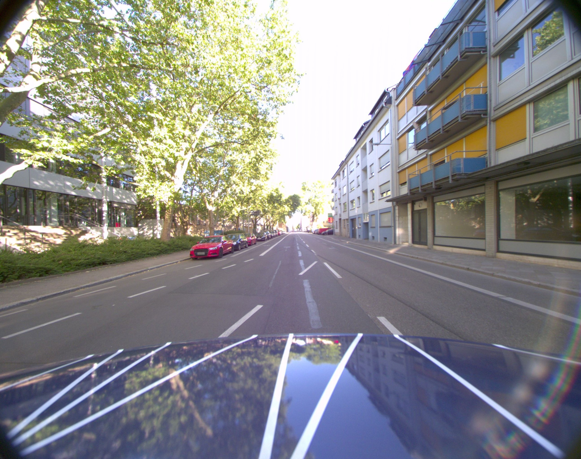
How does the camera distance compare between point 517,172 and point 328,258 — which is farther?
point 328,258

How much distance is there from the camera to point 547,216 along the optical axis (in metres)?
12.7

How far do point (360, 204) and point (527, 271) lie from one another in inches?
851

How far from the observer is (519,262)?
7944mm

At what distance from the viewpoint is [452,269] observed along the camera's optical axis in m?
8.23

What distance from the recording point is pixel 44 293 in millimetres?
6069

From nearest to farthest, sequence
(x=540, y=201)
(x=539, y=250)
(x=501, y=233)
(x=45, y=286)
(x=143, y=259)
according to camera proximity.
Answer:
(x=45, y=286) < (x=539, y=250) < (x=501, y=233) < (x=143, y=259) < (x=540, y=201)

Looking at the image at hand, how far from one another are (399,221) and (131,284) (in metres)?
17.6

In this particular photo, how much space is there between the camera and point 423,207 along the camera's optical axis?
45.6 feet

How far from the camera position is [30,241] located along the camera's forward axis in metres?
12.2

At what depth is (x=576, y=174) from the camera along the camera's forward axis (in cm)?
633

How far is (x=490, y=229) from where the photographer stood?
9009mm

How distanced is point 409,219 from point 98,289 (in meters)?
17.7

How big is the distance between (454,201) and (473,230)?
11.3 feet

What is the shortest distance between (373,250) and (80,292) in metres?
16.4

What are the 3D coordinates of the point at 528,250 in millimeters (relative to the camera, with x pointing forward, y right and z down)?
(7671, 8920, 699)

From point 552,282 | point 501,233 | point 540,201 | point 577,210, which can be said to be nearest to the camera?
point 552,282

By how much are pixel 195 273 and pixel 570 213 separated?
21979 mm

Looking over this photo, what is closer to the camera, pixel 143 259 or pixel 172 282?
pixel 172 282

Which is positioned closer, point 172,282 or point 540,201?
point 172,282

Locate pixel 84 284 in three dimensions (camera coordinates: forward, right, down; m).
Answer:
(7.01, -7.13, 1.80)

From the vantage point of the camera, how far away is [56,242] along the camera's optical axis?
43.5 feet

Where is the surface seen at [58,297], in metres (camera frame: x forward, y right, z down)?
(5.72, -6.53, 1.85)
